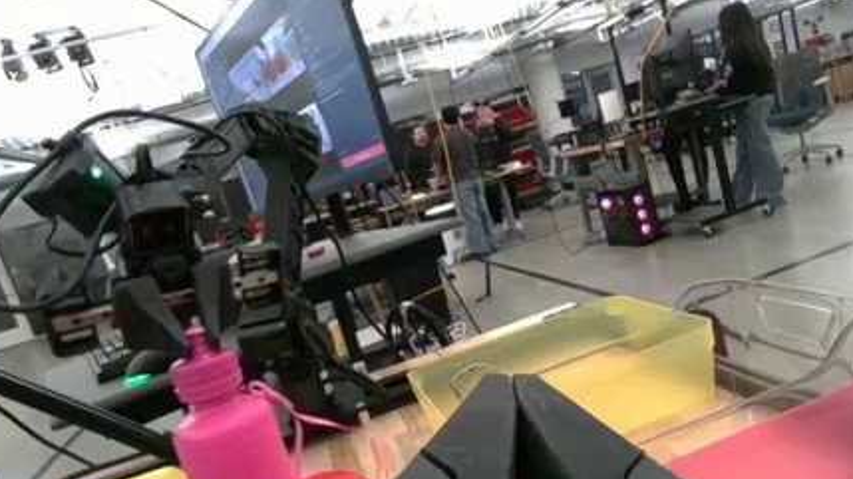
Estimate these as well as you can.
Operator: How far do the arm's fingertips sit from the pink bottle, in m? Tell me briefly.
Robot: Looks like 0.369 m.
